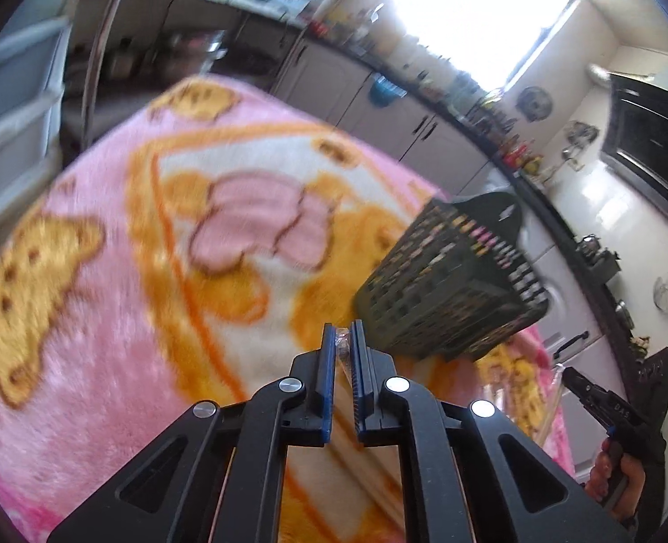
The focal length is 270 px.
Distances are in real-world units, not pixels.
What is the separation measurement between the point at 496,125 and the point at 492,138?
0.124 metres

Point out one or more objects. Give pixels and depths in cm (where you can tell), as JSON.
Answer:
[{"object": "clear plastic packet", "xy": [343, 345]}, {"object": "dark countertop", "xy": [539, 197]}, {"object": "pink bear-print blanket", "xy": [94, 363]}, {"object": "dark green perforated basket", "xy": [449, 287], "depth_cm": 15.9}]

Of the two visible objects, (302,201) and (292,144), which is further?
(292,144)

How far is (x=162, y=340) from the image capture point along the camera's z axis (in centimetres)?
14.5

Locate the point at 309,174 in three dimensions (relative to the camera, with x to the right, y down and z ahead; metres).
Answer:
(-0.033, -0.131, 0.357)

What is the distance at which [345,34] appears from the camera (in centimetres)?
122.4

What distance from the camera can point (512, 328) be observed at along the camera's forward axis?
0.240m

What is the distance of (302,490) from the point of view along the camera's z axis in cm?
12.9

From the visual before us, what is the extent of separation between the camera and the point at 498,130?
1.521 m

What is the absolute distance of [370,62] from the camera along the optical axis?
1103 millimetres

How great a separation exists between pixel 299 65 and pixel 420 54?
92.1cm

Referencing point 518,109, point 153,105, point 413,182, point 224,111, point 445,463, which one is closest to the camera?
point 445,463

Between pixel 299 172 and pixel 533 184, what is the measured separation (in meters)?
1.212

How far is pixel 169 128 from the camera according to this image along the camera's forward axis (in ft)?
0.883

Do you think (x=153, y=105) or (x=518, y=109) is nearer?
(x=153, y=105)

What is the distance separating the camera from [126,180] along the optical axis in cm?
19.4

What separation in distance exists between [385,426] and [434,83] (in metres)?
2.088

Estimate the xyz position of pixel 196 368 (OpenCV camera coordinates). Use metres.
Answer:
(-0.085, 0.060, 0.147)
